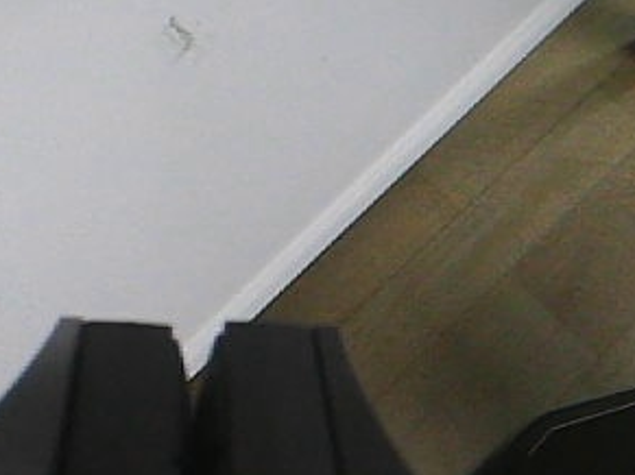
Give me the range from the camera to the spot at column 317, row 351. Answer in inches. 4.4
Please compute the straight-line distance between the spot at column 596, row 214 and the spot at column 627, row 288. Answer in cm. 8.8
